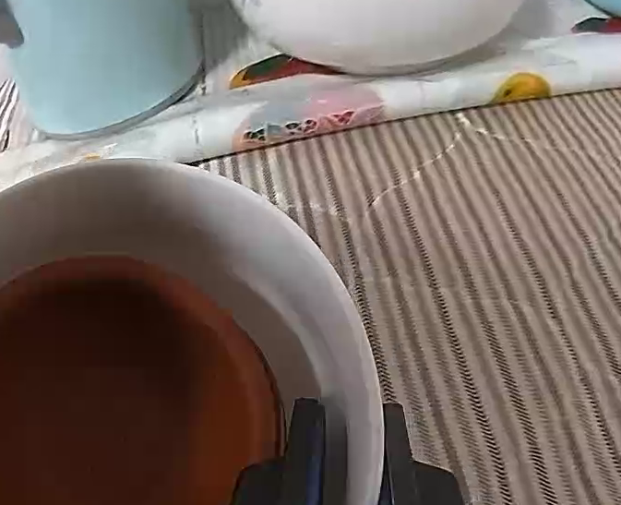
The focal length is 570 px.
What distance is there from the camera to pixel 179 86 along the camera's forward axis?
1.127 ft

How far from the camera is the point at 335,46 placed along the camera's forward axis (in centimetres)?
29.0

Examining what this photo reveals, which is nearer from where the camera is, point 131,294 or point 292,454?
point 292,454

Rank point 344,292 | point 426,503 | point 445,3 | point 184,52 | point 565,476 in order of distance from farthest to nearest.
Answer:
1. point 184,52
2. point 445,3
3. point 565,476
4. point 344,292
5. point 426,503

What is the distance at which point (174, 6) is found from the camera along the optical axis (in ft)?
1.045

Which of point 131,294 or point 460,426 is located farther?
point 460,426

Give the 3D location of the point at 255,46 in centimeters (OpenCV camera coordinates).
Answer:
(-4.1, -14.6, 38.5)

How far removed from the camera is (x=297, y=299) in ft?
0.390

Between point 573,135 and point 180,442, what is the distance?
276 mm

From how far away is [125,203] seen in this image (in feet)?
0.424

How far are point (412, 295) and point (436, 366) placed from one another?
3.6 cm

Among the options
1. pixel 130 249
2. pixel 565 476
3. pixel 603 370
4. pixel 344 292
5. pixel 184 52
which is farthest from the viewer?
pixel 184 52

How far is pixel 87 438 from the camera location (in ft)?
0.362

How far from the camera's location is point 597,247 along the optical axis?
0.246m

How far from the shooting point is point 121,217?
13.1 cm

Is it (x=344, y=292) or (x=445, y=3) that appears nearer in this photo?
(x=344, y=292)

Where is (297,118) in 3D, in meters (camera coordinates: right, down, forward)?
(-0.007, -0.071, 0.296)

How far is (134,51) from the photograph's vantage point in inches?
12.14

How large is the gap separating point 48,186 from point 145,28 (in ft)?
0.712

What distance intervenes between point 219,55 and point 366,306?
0.765 feet

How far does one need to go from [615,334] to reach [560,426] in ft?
0.169

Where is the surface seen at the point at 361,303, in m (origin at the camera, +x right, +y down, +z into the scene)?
(0.022, 0.022, 0.244)

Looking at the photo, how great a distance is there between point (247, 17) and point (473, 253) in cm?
18.1
